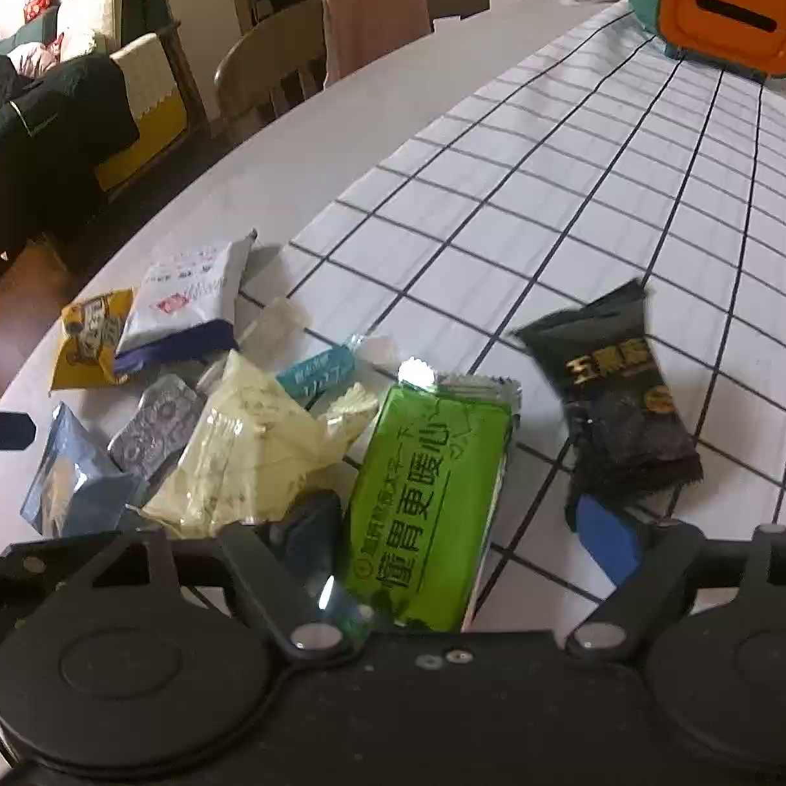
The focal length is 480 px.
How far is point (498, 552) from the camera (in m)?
0.16
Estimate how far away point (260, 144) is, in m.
0.29
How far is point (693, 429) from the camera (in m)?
0.18
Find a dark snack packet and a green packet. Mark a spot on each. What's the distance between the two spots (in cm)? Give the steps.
Dark snack packet: pixel (633, 446), depth: about 15.2 cm
Green packet: pixel (422, 501), depth: about 14.7 cm
Gap in the image plane: about 7.1 cm
Depth gap = 15.2 - 14.7 = 0.5 cm
Total distance = sqrt(gap in the image plane^2 + depth gap^2) = sqrt(7.1^2 + 0.5^2) = 7.1 cm
